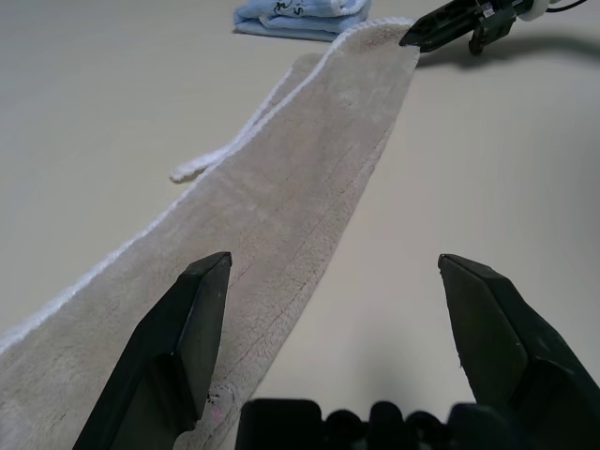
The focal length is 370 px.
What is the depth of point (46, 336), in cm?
20.6
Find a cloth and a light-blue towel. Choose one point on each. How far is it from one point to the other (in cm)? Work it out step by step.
Cloth: at (274, 202), depth ≈ 26.6 cm
Light-blue towel: at (303, 19), depth ≈ 43.4 cm
Gap across the image ≈ 23.2 cm
Depth gap = 43.4 − 26.6 = 16.8 cm
Total distance = √(gap across the image² + depth gap²) = √(23.2² + 16.8²) = 28.6 cm
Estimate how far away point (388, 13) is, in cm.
53.3
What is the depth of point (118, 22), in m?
0.59
